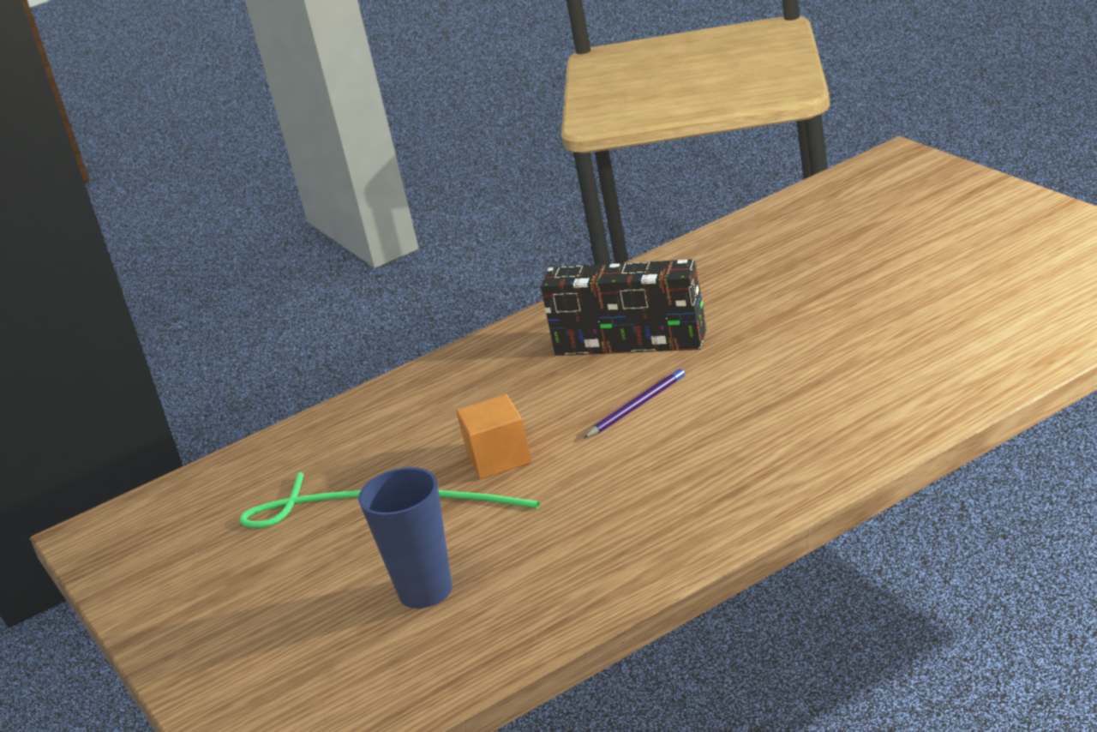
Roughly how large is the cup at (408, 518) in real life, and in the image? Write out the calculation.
Actual size ≈ 12.3 cm
Edges: (389, 471), (442, 599)
Size in the image = √((442 - 389)² + (599 - 471)²) = 139 px
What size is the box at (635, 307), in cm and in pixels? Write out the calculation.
Actual size ≈ 16.8 cm
Edges: (545, 313), (702, 303)
Size in the image = √((702 - 545)² + (313 - 303)²) = 157 px
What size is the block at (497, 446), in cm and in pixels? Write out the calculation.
Actual size ≈ 7.1 cm
Edges: (483, 402), (505, 471)
Size in the image = √((505 - 483)² + (471 - 402)²) = 72 px
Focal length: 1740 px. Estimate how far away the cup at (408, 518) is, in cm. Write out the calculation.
Distance from the camera = focal length × actual size / size in the image = 1740 × 12.3 / 139 = 154.0 cm
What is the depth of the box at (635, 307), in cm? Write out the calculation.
Distance from the camera = focal length × actual size / size in the image = 1740 × 16.8 / 157 = 186.2 cm
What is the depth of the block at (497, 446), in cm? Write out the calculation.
Distance from the camera = focal length × actual size / size in the image = 1740 × 7.1 / 72 = 171.6 cm
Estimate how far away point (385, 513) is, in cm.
147.6
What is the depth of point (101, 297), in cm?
262.2
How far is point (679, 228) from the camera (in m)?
3.514
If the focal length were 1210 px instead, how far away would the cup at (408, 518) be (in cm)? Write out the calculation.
Distance from the camera = focal length × actual size / size in the image = 1210 × 12.3 / 139 = 107.1 cm
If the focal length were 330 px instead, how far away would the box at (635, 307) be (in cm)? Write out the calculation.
Distance from the camera = focal length × actual size / size in the image = 330 × 16.8 / 157 = 35.3 cm
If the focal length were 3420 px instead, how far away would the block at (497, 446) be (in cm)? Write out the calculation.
Distance from the camera = focal length × actual size / size in the image = 3420 × 7.1 / 72 = 337.2 cm
